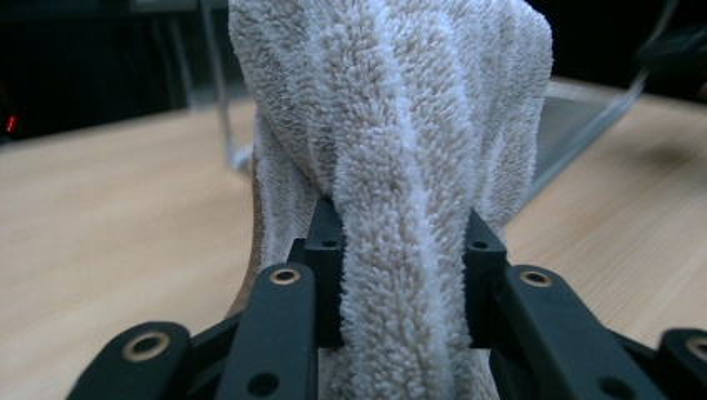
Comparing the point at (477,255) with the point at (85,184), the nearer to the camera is the point at (477,255).
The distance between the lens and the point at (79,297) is 23.1 cm.
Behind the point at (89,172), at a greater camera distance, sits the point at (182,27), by 113.6 cm.
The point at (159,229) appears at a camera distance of 29.1 cm.
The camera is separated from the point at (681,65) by 30.8 cm.
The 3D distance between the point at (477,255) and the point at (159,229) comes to 28.2 cm.
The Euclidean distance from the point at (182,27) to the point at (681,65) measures 168.6 cm.
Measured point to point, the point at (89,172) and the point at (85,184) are 2.8 cm apart.
